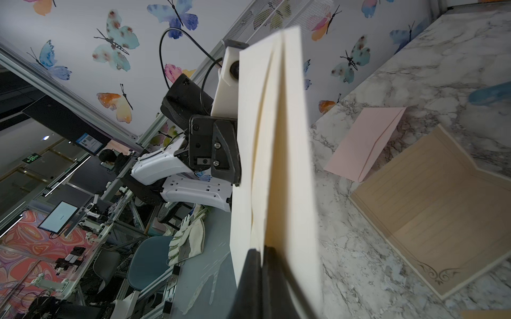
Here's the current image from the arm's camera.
Input: In which lateral direction, left or right, does the lined beige sheet seen at (437, 204) sit relative to the gripper?
Output: right
Input: How far away along the pointing direction is the lined beige sheet seen at (437, 204) from the gripper fingertips in cm? No need to be exact. Leave out the unit.
Output: 18
